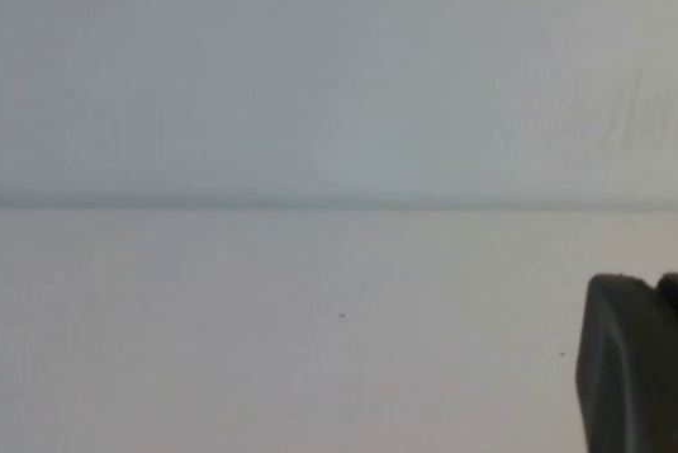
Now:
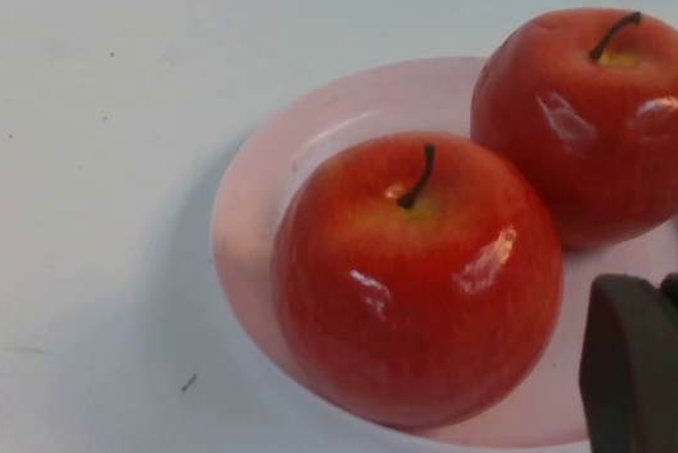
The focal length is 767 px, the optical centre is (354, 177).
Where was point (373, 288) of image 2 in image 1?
out of view
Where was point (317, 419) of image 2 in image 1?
out of view
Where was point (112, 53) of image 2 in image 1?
out of view
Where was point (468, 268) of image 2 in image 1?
out of view
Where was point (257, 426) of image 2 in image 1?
out of view
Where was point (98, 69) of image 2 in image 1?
out of view
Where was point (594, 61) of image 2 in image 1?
out of view
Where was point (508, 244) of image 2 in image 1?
out of view
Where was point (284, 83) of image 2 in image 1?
out of view
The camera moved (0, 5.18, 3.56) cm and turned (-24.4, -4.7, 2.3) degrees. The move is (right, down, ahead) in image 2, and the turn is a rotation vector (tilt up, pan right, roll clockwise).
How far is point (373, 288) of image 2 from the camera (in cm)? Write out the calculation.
Same point in image 1: out of view, so can't triangulate
Depth by eye ≈ 18.6 cm
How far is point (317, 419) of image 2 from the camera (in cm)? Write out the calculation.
Same point in image 1: out of view, so can't triangulate
Depth by eye ≈ 23.2 cm
